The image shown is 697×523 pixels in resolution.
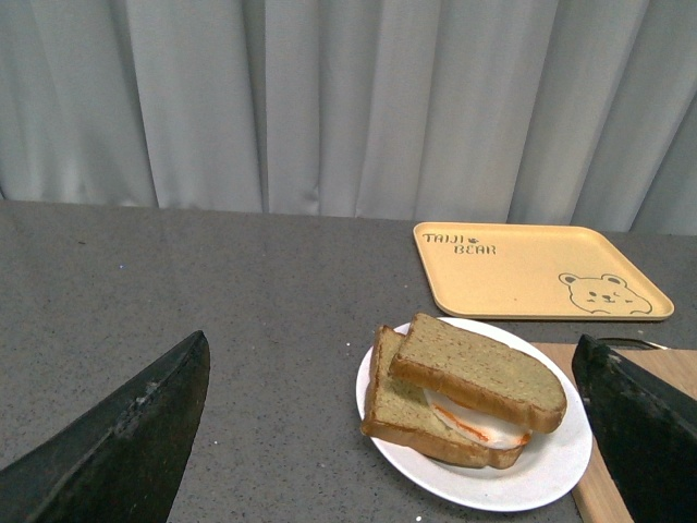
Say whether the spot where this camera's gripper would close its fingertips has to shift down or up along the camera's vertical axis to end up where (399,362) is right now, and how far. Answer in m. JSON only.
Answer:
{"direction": "down", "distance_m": 0.057}

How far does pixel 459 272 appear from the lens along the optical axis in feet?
2.00

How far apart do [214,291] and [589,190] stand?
0.62m

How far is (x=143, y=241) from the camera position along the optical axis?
63.9cm

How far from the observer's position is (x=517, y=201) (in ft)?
2.39

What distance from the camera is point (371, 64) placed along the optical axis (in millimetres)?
600

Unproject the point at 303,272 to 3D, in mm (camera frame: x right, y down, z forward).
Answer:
(-60, 7, 590)

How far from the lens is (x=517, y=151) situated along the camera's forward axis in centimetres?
65.9

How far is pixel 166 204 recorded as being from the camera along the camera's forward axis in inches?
28.74

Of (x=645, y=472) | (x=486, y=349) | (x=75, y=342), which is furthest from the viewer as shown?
(x=75, y=342)

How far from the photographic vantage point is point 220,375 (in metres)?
0.43

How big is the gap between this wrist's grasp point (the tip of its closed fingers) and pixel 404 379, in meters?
0.26

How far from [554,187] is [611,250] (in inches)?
5.15

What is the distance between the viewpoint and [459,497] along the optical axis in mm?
311

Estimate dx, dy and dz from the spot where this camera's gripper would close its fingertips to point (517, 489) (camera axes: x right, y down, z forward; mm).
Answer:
(118, 149, 224)

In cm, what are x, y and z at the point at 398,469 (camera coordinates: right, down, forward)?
(3.8, 15.2, 32.8)

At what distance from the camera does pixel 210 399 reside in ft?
1.32

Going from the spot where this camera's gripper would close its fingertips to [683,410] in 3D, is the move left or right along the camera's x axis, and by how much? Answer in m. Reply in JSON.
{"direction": "right", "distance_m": 0.046}

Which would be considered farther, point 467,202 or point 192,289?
point 467,202

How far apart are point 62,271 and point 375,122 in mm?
472

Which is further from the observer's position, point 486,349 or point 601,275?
point 601,275

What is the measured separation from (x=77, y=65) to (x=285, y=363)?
513 mm

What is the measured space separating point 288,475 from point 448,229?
0.48 m

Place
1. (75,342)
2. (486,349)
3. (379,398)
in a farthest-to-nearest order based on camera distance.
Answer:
(75,342)
(486,349)
(379,398)

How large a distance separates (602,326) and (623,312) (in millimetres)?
47

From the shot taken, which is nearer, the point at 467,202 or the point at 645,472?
the point at 645,472

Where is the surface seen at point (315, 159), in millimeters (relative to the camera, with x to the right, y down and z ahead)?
(-51, -168, 677)
